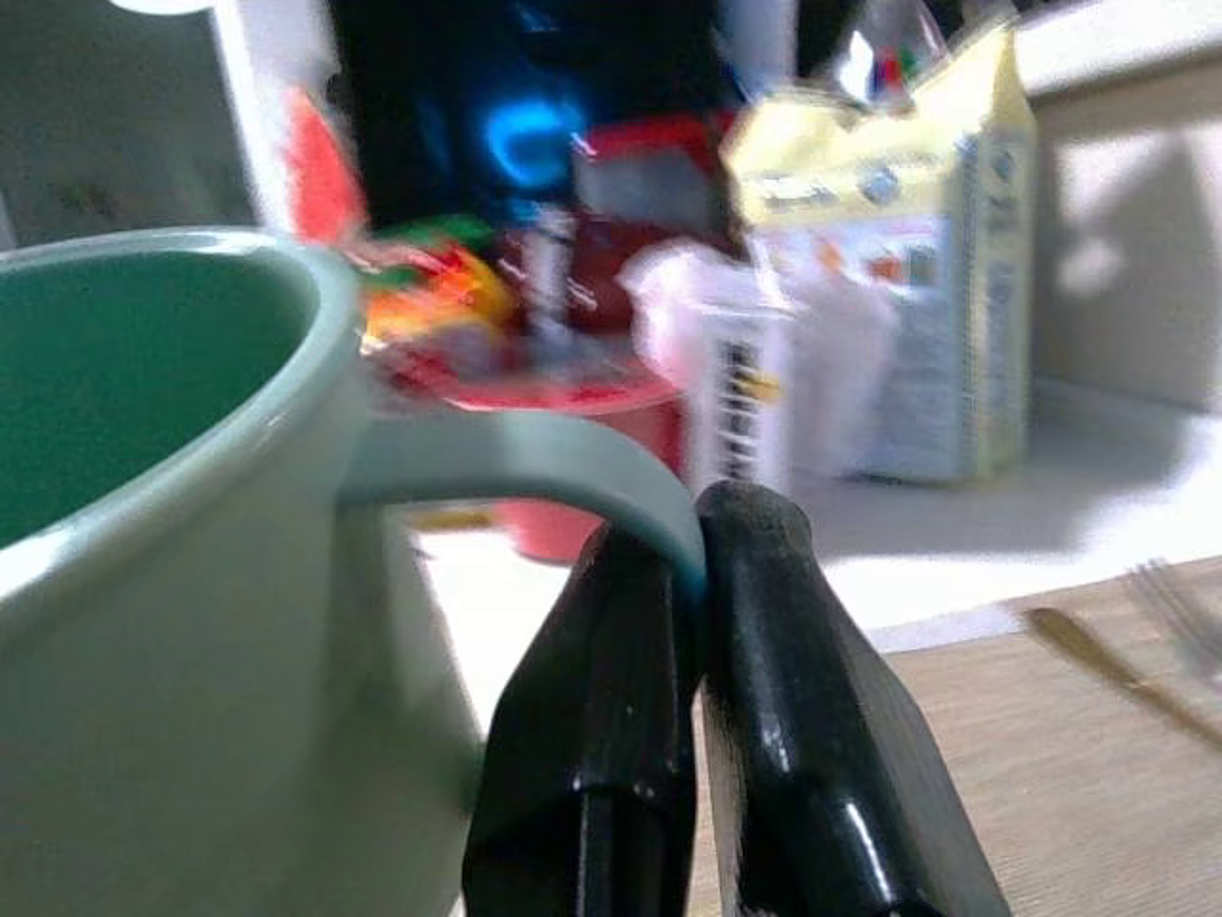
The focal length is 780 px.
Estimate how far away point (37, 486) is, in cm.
11.7
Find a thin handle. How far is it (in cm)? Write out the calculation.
Pixel: (489, 459)
Edges: (367, 435), (699, 525)
Size in the image = √((699 - 367)² + (525 - 435)²) = 344 px
Real size ≈ 3.5 cm
Distance from the camera = focal length × real size / size in the image = 780 × 3.5 / 344 = 7.9 cm
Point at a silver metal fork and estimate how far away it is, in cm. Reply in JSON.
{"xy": [1169, 600], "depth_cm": 27.4}
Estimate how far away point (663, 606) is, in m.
0.070
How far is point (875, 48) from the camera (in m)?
0.430
